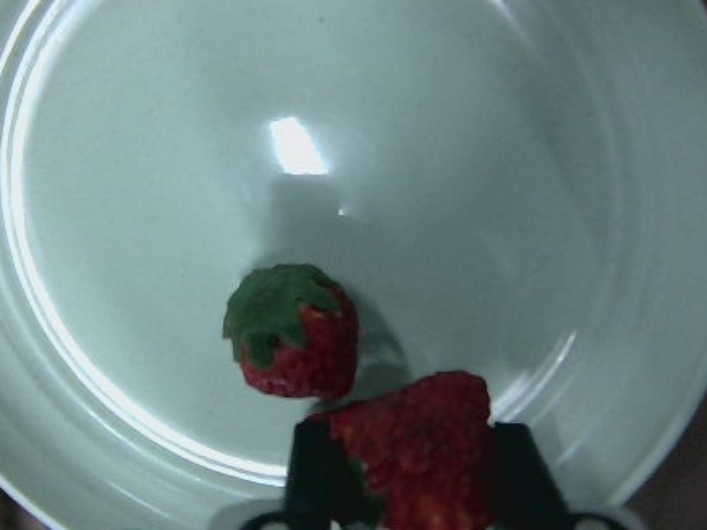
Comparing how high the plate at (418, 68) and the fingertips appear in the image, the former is higher.
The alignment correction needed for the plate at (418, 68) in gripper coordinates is 0.6 cm right and 9.3 cm up.
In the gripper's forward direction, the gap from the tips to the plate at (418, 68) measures 2.6 cm.
